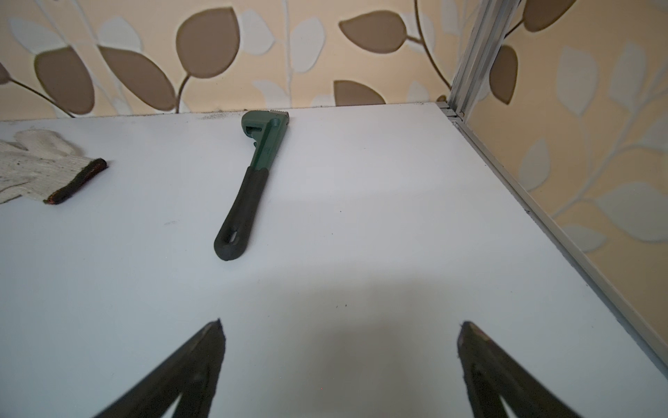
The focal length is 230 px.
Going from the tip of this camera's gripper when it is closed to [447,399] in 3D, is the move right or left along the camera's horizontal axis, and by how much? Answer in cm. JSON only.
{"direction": "right", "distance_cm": 7.1}

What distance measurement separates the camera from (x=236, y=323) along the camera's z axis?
0.179 m

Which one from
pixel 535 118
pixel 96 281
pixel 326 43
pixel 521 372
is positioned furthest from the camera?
pixel 326 43

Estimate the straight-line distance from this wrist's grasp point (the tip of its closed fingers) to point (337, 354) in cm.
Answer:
8.9

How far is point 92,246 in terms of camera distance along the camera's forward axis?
218 millimetres

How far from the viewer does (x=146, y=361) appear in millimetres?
162

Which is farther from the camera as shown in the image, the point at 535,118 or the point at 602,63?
the point at 535,118

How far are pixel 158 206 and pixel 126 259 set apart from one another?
0.061 meters

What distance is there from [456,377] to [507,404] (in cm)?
11.6

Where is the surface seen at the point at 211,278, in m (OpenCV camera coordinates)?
(-0.111, 0.059, 0.202)

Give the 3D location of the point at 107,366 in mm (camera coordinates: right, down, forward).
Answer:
(-158, 102, 159)

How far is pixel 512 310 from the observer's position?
19.4 cm

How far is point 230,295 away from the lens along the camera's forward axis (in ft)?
0.634

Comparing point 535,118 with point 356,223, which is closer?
point 356,223

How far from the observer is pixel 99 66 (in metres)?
0.353

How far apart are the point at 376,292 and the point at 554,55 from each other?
310 millimetres

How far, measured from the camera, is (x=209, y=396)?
0.290 ft

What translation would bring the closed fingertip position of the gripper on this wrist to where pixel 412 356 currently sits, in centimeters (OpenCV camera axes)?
(5.3, 5.2, 7.5)

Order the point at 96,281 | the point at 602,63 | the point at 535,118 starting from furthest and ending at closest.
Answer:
the point at 535,118 > the point at 602,63 > the point at 96,281

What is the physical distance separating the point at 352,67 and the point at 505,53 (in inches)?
8.97

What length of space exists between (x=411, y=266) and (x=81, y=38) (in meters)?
0.520

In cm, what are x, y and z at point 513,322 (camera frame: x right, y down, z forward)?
(14.0, 8.8, 18.8)

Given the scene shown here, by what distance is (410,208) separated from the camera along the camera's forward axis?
264mm

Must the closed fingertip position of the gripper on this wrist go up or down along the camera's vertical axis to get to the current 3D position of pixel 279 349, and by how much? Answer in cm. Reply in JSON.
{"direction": "down", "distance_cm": 4.7}

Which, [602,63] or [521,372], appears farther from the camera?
[602,63]

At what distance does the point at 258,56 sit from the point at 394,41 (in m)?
0.230

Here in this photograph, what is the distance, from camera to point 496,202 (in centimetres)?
28.7
